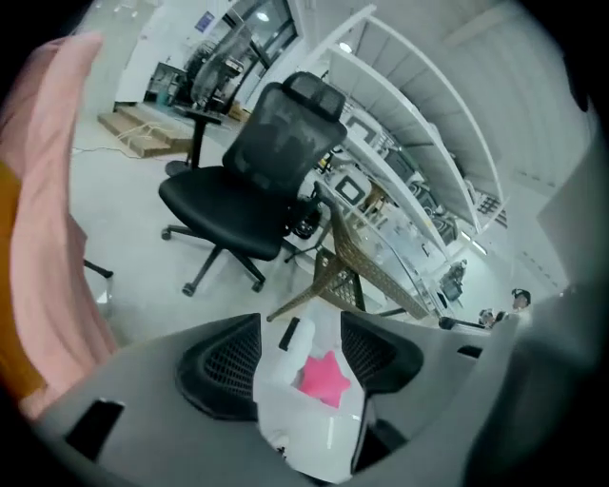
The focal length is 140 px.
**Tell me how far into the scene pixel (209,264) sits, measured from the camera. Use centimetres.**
~63.6cm

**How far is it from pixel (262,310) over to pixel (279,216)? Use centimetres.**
~54.3cm

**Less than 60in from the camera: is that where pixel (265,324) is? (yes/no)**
yes

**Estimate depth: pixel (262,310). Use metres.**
~0.770m

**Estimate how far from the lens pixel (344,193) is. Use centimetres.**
~103.0cm

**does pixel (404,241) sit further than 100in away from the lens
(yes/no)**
no

